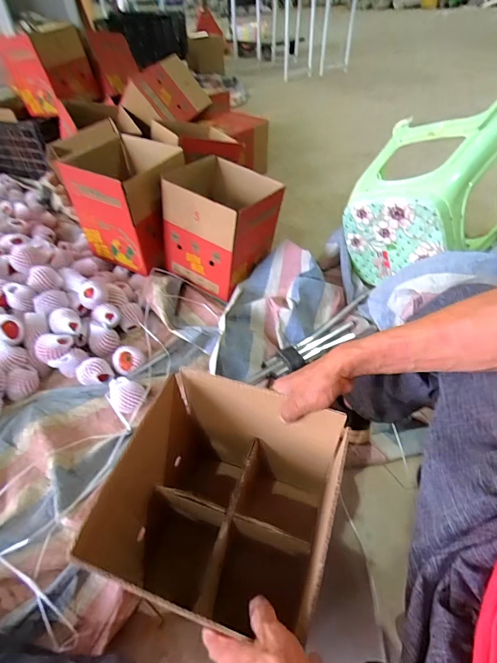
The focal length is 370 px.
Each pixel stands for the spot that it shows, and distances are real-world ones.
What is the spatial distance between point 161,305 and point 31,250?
0.382 meters

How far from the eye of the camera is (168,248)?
45.72 inches

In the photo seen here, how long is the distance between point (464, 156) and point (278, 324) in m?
0.660

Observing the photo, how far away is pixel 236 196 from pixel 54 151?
0.783 metres

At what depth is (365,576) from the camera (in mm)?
648

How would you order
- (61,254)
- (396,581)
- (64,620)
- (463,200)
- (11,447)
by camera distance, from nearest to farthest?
(64,620), (396,581), (11,447), (463,200), (61,254)

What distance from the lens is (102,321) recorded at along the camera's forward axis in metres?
0.981

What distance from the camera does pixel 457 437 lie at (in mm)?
423

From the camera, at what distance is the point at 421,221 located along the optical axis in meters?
0.927

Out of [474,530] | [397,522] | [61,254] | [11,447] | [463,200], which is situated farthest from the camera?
[61,254]

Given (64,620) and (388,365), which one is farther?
(64,620)

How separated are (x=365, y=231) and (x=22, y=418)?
1.002 m

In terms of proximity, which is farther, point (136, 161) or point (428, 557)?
point (136, 161)

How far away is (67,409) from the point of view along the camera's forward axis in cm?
88.5

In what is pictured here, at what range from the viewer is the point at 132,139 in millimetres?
1147

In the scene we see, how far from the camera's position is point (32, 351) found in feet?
3.022

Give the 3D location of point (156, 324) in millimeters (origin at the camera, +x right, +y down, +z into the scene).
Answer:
(-267, -20, 1077)

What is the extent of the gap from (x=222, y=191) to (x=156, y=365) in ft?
1.986

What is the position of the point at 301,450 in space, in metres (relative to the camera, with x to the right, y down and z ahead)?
(0.081, 0.182, 0.569)

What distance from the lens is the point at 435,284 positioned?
82.5cm

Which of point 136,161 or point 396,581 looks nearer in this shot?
point 396,581

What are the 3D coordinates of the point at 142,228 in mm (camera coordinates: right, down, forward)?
(-304, -296, 1064)

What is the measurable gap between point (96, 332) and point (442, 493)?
86.5cm
